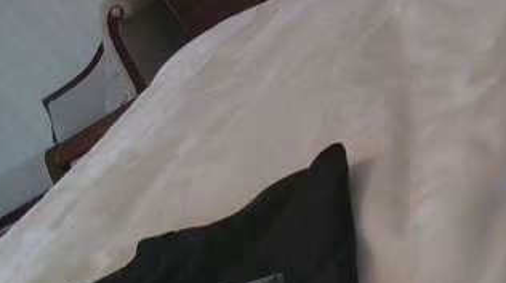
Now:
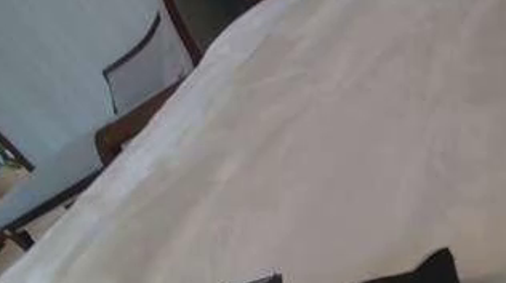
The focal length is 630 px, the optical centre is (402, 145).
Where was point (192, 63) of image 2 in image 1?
[137, 89]
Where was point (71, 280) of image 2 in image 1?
[64, 229]
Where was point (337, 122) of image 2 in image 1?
[267, 109]
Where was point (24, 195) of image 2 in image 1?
out of view
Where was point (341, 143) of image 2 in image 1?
[270, 121]
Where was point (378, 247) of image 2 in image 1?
[289, 171]
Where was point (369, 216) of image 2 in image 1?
[284, 158]
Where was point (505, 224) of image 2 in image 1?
[361, 149]
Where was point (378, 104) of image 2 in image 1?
[296, 96]
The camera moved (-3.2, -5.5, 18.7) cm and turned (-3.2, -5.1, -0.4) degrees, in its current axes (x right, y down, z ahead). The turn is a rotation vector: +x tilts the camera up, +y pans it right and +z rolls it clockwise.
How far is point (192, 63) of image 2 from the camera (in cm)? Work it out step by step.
Match in image 1: (137, 89)
Lens distortion: small
Without the rotation = (137, 89) rotated by (3.2, 5.1, 0.4) degrees = (200, 54)
Parallax in y = 54 - 63 = -9 px, too small to triangulate
Estimated depth ≈ 287.0 cm
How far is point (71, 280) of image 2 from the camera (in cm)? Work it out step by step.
Match in image 1: (64, 229)
Lens distortion: small
Without the rotation = (64, 229) rotated by (3.2, 5.1, 0.4) degrees = (134, 189)
Parallax in y = 189 - 280 = -91 px
Pixels from centre = 189 - 145 = 44 px
Depth = (focal length · move down - pixels from centre · move ahead) / parallax = (630 · (-5.5) - 44 · 18.7) / (-91) = (-3465 - 822.8) / (-91) = -4287.8 / (-91) = 47.1 cm
